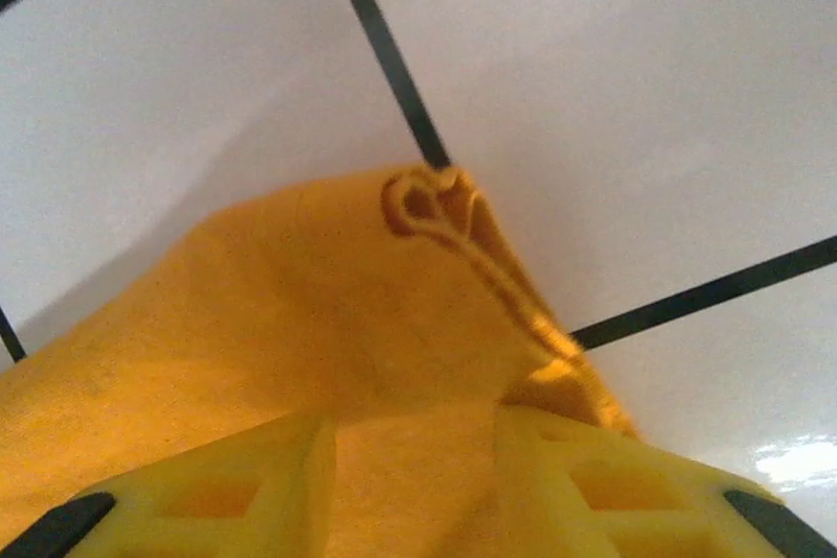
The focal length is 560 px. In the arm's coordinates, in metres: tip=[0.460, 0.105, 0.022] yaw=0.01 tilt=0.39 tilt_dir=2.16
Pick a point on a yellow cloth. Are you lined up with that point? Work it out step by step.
Yellow cloth: at (369, 298)
Spot straight below the gripper: (424, 415)
Gap right in the picture ≈ -0.009 m
Gap up in the picture ≈ 0.023 m
Picture right, in the arm's axes = (cos(yaw), sin(yaw)) = (cos(0.01), sin(0.01)) = (1.000, 0.010)
Picture up, in the arm's axes = (-sin(yaw), cos(yaw)) = (-0.010, 1.000)
Move = gap right · picture right + gap up · picture up = -0.009 · (1.000, 0.010) + 0.023 · (-0.010, 1.000) = (-0.009, 0.023) m
New position = tip + move = (0.460, 0.105) + (-0.009, 0.023) = (0.451, 0.128) m
Length of the move = √((-0.009)² + 0.023²) = 0.025 m
Lined up (within 0.02 m)? 0.025 ≥ 0.02, so no
